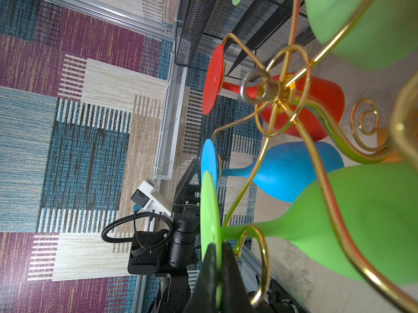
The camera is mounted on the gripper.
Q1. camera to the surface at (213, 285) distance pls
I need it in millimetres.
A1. About 67 mm

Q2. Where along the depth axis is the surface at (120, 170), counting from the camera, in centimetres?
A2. About 63.8 cm

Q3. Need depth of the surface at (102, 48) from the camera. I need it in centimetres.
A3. About 62.0 cm

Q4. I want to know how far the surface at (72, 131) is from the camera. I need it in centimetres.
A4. About 59.8 cm

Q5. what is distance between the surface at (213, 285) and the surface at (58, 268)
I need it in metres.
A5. About 0.761 m

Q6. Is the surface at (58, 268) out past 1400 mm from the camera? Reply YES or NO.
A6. NO

